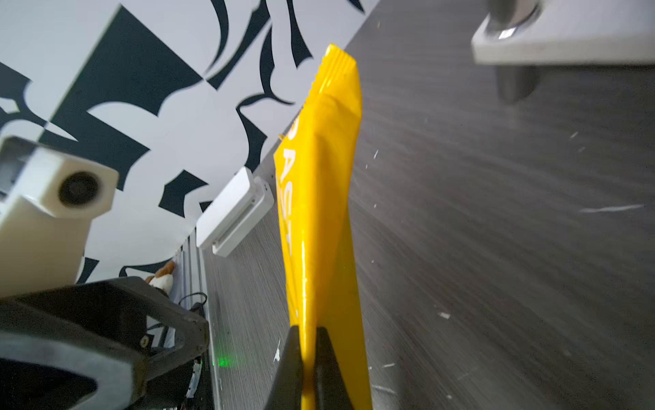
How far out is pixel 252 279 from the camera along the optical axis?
1.112ft

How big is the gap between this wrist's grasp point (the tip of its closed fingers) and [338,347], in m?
0.016

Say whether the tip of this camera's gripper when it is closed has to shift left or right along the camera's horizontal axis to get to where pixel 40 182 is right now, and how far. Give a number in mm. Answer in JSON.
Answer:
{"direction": "left", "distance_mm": 140}

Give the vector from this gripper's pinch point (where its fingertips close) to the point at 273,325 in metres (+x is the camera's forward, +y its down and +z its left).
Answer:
(0.182, 0.082, 0.047)

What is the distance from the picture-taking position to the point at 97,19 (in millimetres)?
338

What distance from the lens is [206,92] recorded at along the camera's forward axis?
445 millimetres

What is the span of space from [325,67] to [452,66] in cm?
23.0

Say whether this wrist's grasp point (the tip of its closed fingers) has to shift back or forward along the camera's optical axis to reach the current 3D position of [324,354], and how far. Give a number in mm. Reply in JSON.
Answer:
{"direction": "back", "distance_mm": 19}

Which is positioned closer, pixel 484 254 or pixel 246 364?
pixel 484 254

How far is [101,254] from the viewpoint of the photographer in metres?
0.497

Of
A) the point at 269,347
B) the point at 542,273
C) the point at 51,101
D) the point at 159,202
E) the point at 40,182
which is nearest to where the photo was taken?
the point at 40,182

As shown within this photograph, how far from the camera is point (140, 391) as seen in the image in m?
0.093

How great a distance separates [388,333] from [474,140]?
0.180 m

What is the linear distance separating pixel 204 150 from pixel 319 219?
479mm

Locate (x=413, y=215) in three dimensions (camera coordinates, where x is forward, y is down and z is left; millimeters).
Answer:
(220, 7, -97)

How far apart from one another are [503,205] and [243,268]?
13.05 inches

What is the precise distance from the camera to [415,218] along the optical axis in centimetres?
21.8

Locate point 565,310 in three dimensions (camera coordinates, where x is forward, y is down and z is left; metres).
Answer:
(0.137, 0.057, -0.150)

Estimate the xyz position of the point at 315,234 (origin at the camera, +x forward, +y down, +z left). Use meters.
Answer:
(0.088, 0.010, -0.001)

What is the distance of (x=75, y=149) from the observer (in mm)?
396

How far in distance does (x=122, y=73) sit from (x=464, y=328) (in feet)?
1.812

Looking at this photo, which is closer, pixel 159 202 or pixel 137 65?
pixel 137 65

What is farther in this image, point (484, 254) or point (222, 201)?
point (222, 201)

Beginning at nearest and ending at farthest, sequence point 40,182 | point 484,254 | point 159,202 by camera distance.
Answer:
point 40,182
point 484,254
point 159,202

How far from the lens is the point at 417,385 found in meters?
0.166

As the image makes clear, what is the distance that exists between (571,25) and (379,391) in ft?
0.851

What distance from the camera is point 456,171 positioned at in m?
0.211
